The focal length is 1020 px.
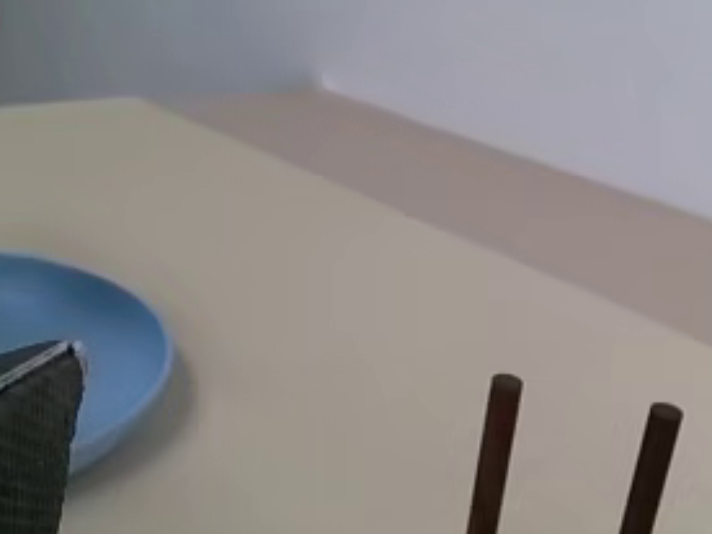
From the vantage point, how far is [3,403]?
0.081m

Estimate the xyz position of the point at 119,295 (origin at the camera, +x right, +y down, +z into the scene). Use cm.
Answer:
(-10.5, 1.3, 45.1)

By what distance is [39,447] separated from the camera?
0.292 ft

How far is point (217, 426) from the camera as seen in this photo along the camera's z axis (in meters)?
0.387

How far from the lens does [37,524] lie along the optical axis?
3.45 inches

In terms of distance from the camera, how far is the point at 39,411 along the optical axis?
8.9 cm

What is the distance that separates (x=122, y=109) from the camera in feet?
2.790

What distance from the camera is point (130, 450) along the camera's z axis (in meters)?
0.365

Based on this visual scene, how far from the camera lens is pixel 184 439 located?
14.75 inches

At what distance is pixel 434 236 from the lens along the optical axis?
639 mm
